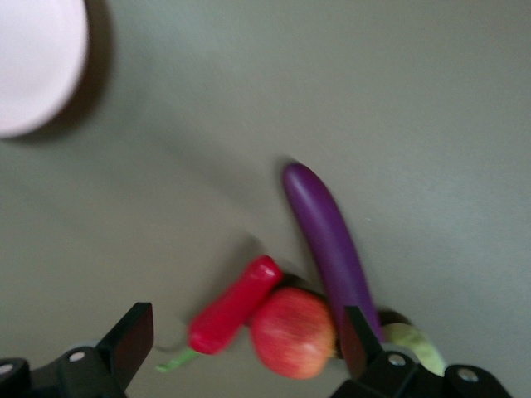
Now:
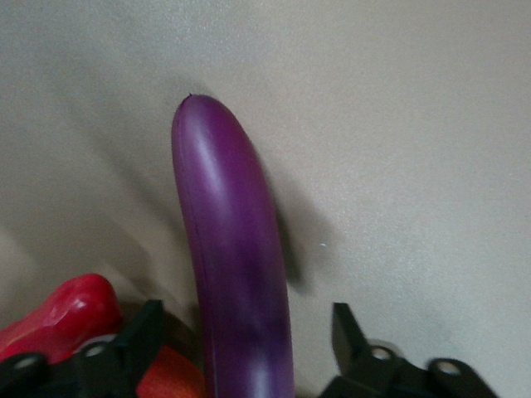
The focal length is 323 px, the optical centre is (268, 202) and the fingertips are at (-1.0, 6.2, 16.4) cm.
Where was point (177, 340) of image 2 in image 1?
[300, 288]
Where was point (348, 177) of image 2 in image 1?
[371, 180]
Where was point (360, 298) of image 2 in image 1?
[395, 244]
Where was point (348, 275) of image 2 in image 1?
[387, 233]
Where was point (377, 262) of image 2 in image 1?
[401, 221]
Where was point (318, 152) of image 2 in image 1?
[353, 172]
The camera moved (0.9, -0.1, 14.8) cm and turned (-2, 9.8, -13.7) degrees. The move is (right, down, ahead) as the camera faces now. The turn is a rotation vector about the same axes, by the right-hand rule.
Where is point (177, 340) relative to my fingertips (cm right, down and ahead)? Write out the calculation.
In image 1: (300, 288)
Lens distortion: small
Corrected for the turn = (300, 288) rotated by (2, -9.8, 13.7) degrees = (225, 275)
Disparity in y = 275 - 340 = -65 px
Pixels from centre = 275 - 202 = 73 px
Depth = (focal length · move down - pixels from centre · move ahead) / disparity = (323 · (-0.1) - 73 · 14.8) / (-65) = (-32.3 - 1080.4) / (-65) = -1112.7 / (-65) = 17.1 cm
Right of the camera = (x - centre x) · depth / focal length = (177 - 268) · 17.1 / 323 = -4.8 cm
Down from the camera = (y - centre y) · depth / focal length = (340 - 202) · 17.1 / 323 = 7.3 cm
From the fingertips = (right, down, depth) - fingertips = (-4.8, 7.3, 17.1) - (-1.0, 6.2, 16.4) = (-3.8, 1.1, 0.7) cm
Between the fingers? maybe
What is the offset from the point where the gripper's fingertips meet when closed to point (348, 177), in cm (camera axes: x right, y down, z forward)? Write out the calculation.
In image 1: (371, 180)
Lens distortion: small, but the parallax is too slight for a reliable depth
Depth by eye ≈ 15.7 cm
Right of the camera = (x - centre x) · depth / focal length = (348 - 268) · 15.7 / 323 = 3.9 cm
Down from the camera = (y - centre y) · depth / focal length = (177 - 202) · 15.7 / 323 = -1.2 cm
From the fingertips = (right, down, depth) - fingertips = (3.9, -1.2, 15.7) - (-1.0, 6.2, 16.4) = (4.9, -7.4, -0.7) cm
Between the fingers? no
